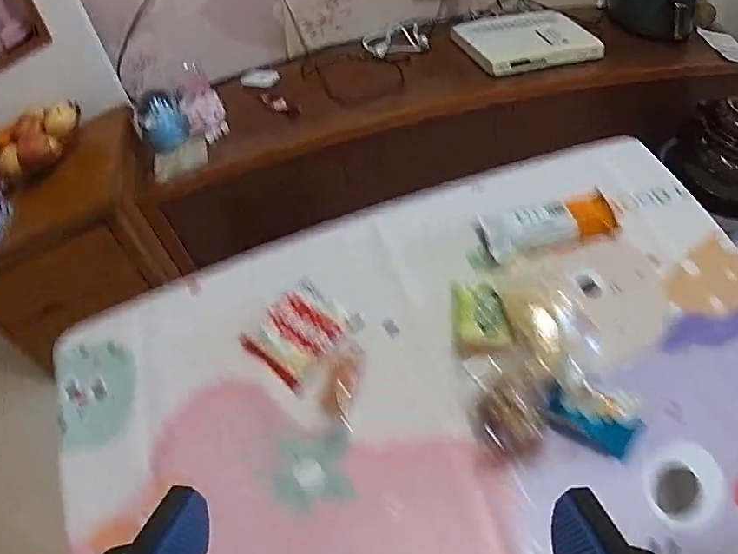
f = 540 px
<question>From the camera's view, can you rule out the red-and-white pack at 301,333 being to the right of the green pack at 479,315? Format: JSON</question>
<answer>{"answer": "yes"}</answer>
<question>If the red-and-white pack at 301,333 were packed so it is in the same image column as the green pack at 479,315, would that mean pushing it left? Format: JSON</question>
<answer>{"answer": "no"}</answer>
